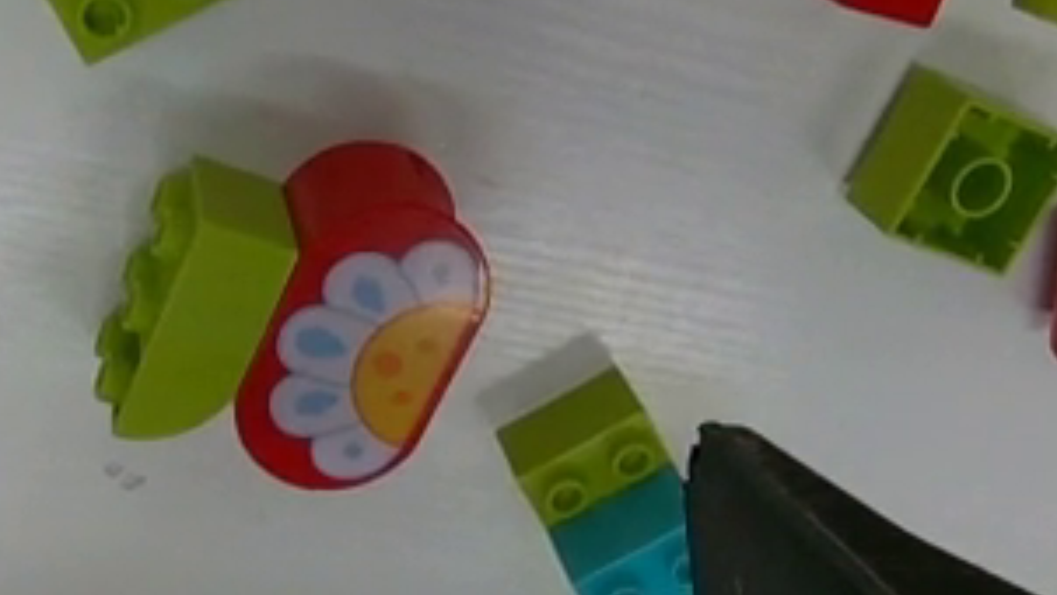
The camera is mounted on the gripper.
Which side of the red rounded brick seen at x=358, y=358, left or right from the camera's view, is farther from the lime brick seen at x=190, y=292 for a hand to reach in?

right

Exchanging the red rounded brick seen at x=358, y=358 with the lime brick seen at x=190, y=292, does the lime brick seen at x=190, y=292 travel toward the image's right or left side?

right

